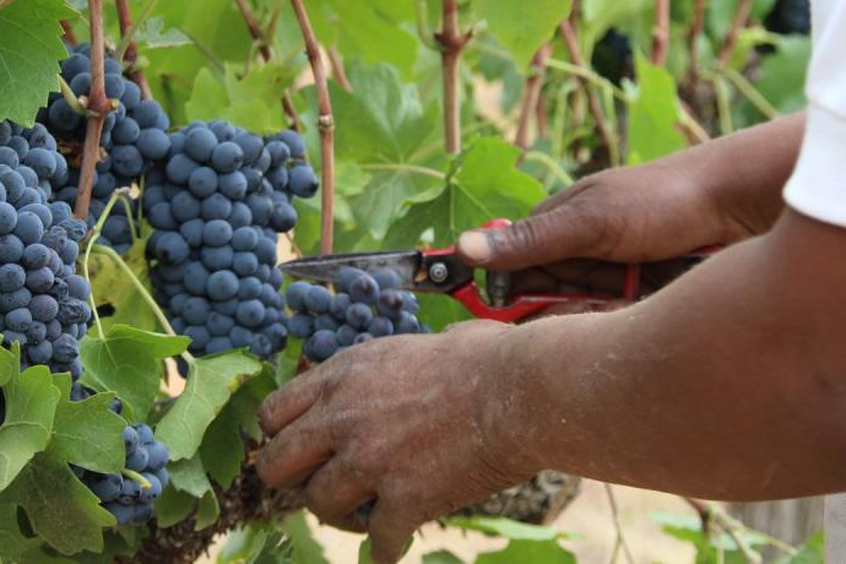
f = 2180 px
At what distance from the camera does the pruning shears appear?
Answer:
43 inches
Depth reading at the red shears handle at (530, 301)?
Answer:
42 inches
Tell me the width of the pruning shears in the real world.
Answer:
2 inches
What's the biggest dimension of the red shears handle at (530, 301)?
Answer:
5 inches
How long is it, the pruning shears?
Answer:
8 inches
